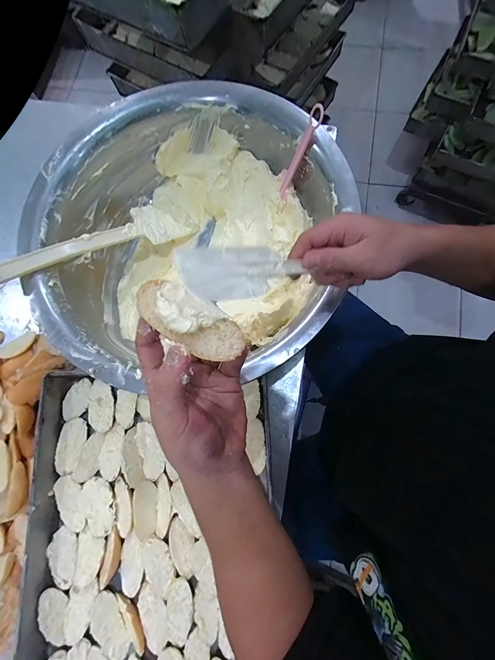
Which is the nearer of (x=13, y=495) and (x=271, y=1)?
(x=13, y=495)

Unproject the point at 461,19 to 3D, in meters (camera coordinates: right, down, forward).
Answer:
(1.033, -1.502, 1.330)

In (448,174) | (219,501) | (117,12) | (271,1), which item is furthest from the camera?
(448,174)

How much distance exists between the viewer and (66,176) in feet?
1.41

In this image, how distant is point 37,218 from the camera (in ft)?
1.35

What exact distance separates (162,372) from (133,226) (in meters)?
0.40

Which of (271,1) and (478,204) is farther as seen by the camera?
(478,204)

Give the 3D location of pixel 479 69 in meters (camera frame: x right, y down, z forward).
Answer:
(0.660, -0.743, 0.783)

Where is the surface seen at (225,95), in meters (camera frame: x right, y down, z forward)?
(-0.033, -0.361, 0.422)

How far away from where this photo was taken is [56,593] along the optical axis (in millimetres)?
418

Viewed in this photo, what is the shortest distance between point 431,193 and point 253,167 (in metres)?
0.95

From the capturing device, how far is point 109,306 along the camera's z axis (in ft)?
1.61

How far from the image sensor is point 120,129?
0.44 metres

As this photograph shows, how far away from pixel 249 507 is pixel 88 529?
368 millimetres

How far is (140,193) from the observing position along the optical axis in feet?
1.76

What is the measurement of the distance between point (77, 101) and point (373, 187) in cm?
138.8

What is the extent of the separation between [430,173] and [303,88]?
0.59 metres

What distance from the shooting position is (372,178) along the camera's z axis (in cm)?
124.3

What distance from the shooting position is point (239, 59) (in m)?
0.54

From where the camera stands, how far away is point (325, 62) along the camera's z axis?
74.8 cm

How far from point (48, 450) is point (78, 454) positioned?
0.146ft

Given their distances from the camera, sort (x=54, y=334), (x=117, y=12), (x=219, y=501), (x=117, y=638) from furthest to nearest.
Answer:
(x=117, y=12)
(x=117, y=638)
(x=54, y=334)
(x=219, y=501)

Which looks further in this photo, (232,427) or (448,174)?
(448,174)
